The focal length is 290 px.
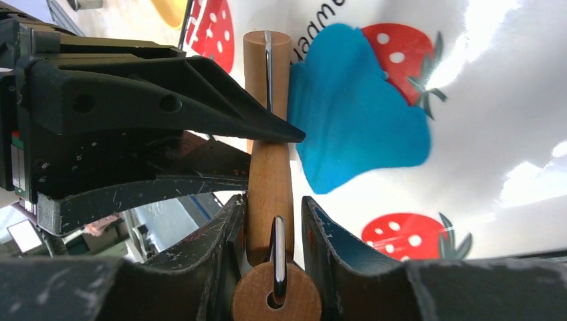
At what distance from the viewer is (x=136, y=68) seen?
123 mm

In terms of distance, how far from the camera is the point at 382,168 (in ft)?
0.595

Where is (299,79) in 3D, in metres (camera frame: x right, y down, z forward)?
(0.011, -0.058, 0.202)

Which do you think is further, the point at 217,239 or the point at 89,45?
the point at 89,45

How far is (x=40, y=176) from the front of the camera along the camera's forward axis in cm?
11.2

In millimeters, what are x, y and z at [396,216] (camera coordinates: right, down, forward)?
(74, 35, 188)

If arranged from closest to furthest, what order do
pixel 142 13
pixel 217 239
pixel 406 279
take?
pixel 406 279 < pixel 217 239 < pixel 142 13

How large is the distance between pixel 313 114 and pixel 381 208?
8.0 centimetres

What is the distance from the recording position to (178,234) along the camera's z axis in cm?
62.4

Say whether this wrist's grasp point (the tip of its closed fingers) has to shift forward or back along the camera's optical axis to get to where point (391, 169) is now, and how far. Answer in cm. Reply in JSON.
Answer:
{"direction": "forward", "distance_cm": 2.8}

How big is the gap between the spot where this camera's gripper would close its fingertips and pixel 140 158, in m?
0.075

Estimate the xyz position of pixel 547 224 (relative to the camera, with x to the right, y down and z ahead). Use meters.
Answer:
(0.118, 0.028, 0.128)

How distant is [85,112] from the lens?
10.1cm

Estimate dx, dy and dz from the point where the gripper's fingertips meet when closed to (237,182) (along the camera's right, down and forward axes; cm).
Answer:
(-2.3, -0.9, 1.7)

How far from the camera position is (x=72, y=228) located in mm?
123

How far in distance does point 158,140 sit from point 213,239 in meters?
0.102

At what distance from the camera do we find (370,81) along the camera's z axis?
0.164 m

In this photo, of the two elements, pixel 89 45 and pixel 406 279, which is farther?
pixel 89 45

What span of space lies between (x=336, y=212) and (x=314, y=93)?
0.314 feet

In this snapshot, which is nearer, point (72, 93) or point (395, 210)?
point (72, 93)

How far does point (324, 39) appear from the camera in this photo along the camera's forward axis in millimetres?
174

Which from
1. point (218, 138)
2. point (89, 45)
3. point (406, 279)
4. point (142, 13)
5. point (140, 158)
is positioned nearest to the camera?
point (406, 279)

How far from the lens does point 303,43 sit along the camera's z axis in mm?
188

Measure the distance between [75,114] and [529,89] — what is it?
0.171m

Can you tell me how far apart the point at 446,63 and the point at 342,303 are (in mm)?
137

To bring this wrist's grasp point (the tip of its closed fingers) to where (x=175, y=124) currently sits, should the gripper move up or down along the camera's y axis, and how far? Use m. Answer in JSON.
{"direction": "up", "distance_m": 0.038}

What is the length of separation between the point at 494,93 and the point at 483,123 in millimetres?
14
